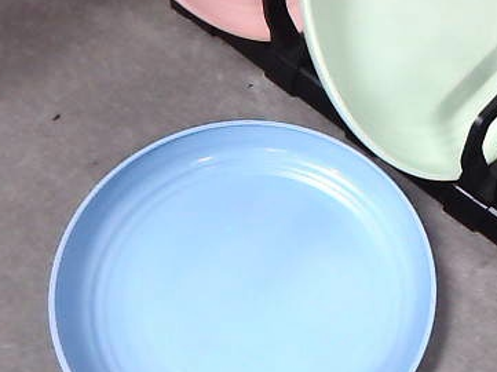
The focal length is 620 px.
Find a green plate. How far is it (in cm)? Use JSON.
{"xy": [427, 44], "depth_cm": 35.9}
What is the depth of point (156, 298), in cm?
34.1
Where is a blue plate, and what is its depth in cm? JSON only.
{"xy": [241, 294], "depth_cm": 34.4}
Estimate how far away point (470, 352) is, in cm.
34.3
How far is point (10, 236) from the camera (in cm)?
35.7
